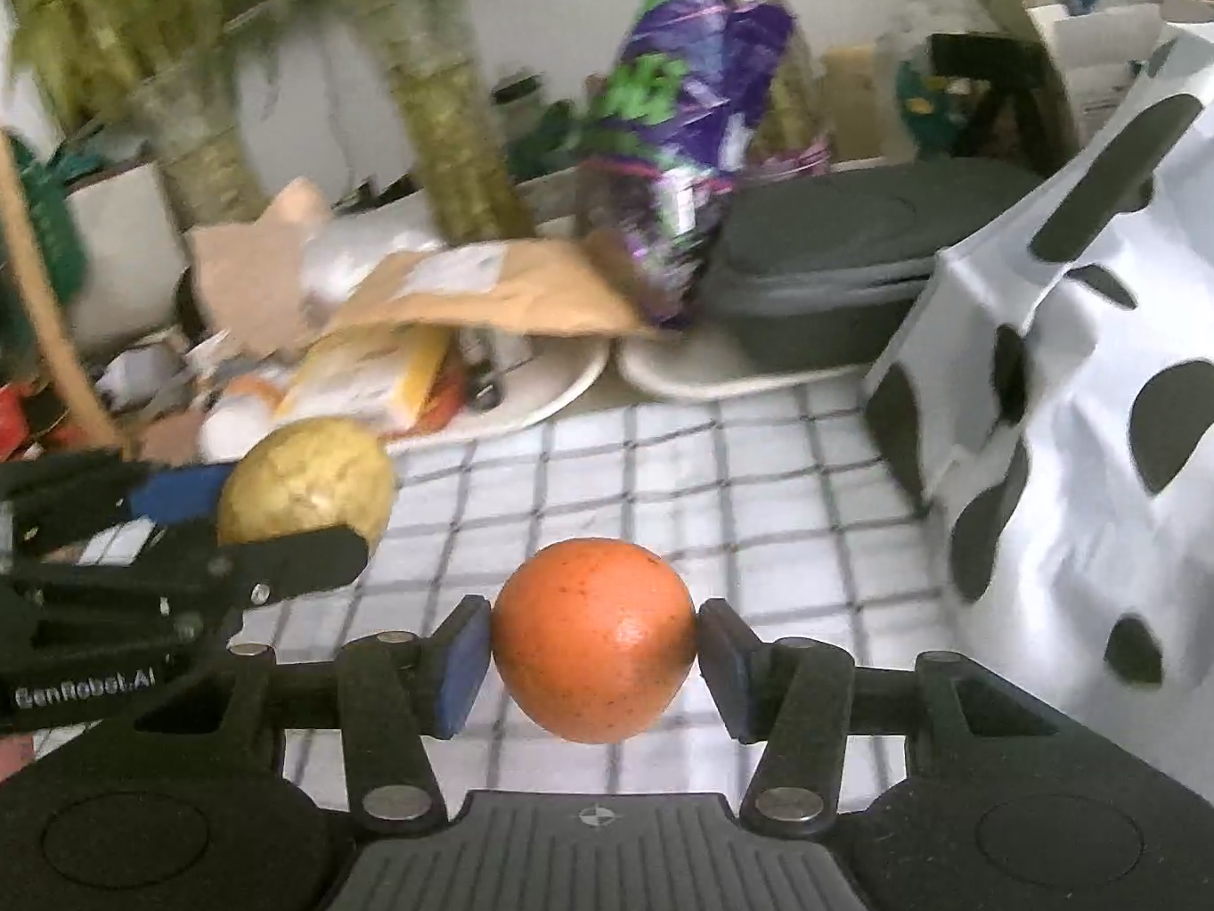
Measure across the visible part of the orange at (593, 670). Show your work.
Physical size ≈ 4.4 cm
Endpoints: (593, 538), (593, 742)
Size in the image = 742 - 538 = 204 px
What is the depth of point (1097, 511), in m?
0.17
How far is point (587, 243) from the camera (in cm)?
41.3
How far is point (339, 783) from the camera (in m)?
0.24
